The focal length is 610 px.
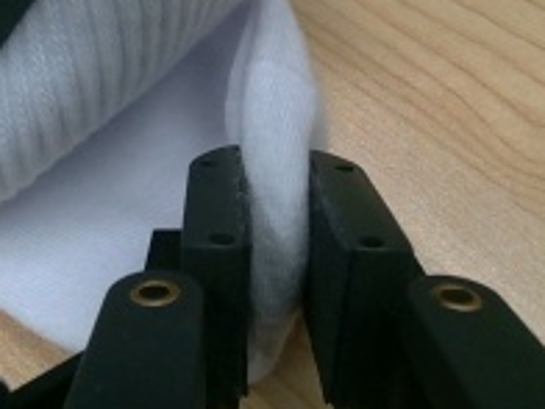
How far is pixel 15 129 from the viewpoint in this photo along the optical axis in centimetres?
9.5

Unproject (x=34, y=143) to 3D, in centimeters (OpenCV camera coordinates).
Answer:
(-4.0, -1.0, 9.8)

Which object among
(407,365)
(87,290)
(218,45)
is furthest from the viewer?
(218,45)

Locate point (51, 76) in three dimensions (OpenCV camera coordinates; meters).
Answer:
(-0.035, -0.020, 0.092)

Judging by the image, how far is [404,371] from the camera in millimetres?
75

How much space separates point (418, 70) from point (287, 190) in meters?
0.059

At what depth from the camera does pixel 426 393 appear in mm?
65

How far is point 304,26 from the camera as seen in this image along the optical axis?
0.463 ft

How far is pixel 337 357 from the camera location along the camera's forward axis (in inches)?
3.05

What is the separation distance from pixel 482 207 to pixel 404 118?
2.4cm

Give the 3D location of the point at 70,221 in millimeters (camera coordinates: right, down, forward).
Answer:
(-34, 3, 100)

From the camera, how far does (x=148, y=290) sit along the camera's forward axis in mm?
69

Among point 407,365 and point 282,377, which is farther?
point 282,377

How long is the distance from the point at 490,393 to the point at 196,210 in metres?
0.041

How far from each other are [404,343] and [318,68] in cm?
7.9

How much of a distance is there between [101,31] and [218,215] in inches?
1.43

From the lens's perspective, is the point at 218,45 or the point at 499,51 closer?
the point at 218,45

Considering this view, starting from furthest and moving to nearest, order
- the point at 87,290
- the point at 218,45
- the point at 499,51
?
the point at 499,51
the point at 218,45
the point at 87,290

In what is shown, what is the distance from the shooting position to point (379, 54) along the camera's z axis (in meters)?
0.138

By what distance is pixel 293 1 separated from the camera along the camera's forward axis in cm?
14.4

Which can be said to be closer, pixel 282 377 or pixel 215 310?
pixel 215 310

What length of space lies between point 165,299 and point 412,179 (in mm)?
71

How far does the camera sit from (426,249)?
11.8 centimetres
